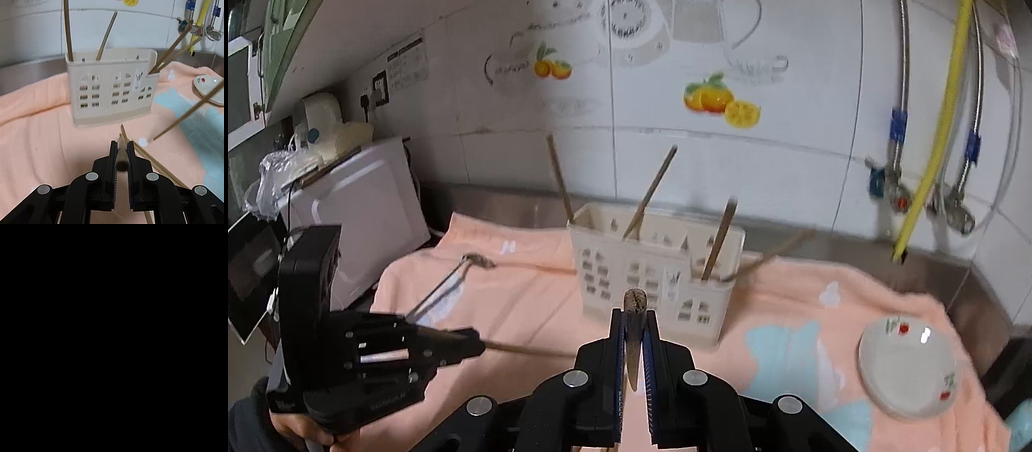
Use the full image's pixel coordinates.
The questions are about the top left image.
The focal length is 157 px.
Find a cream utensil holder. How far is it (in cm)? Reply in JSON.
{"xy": [111, 86], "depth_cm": 28.8}
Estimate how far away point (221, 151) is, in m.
0.296
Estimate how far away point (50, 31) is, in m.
0.304
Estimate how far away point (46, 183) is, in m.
0.205
